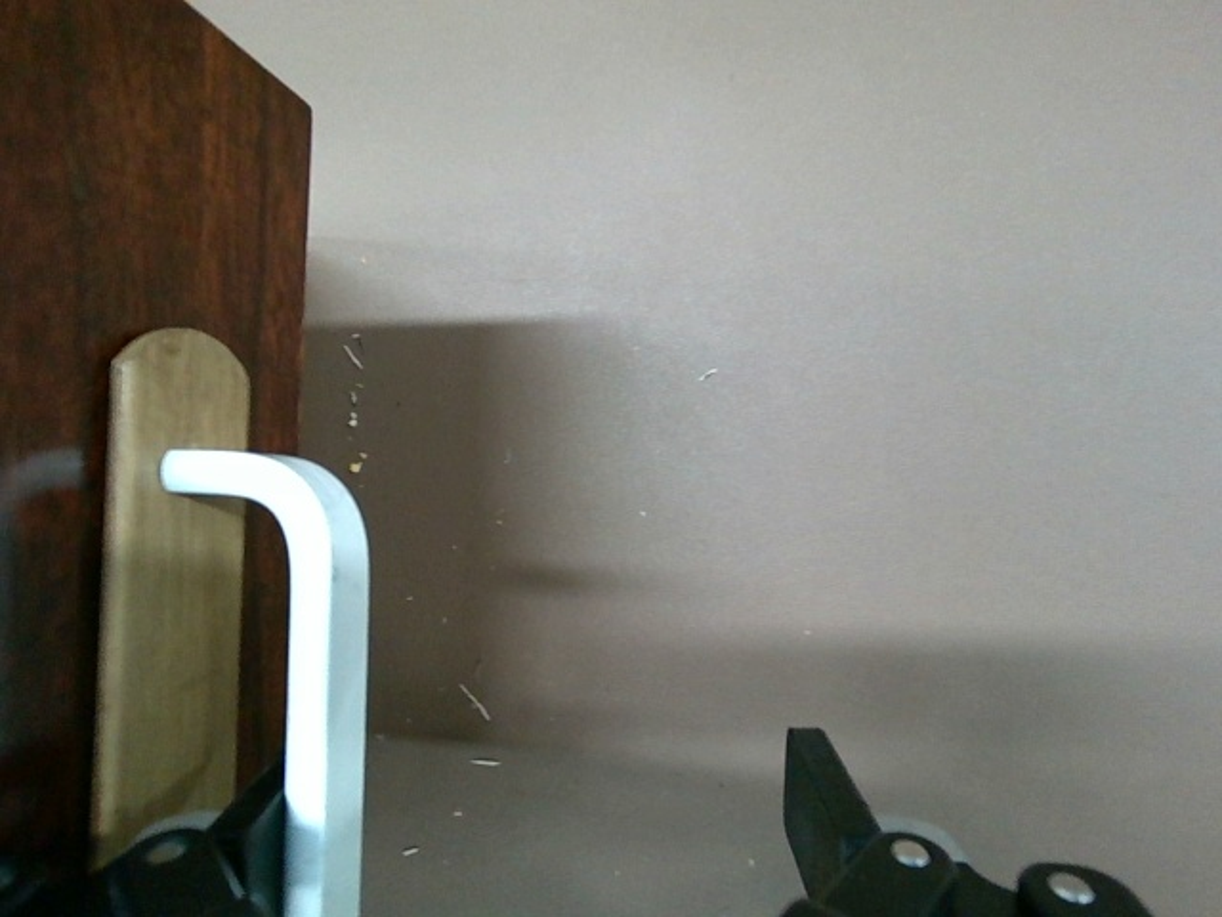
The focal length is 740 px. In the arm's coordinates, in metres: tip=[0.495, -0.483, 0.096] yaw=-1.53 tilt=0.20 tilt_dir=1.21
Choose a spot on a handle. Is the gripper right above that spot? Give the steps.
Handle: at (323, 669)
Going straight down, the gripper lands at: (643, 633)
Error right in the picture: about -0.027 m
Error up in the picture: about 0.031 m (measured in the arm's xy plane; from this camera angle, the point appears below the landing spot)
Picture right, in the arm's axes = (cos(yaw), sin(yaw)) = (cos(-1.53), sin(-1.53)) = (0.041, -0.999)
Picture up, in the arm's axes = (-sin(yaw), cos(yaw)) = (0.999, 0.041)
Move = error right * picture right + error up * picture up = -0.027 * (0.041, -0.999) + 0.031 * (0.999, 0.041) = (0.030, 0.028) m
Goal = tip + move = (0.495, -0.483) + (0.030, 0.028) = (0.525, -0.455) m
Distance to move = sqrt(0.030^2 + 0.028^2) = 0.041 m
Lined up (within 0.02 m)? 0.041 >= 0.02, so no
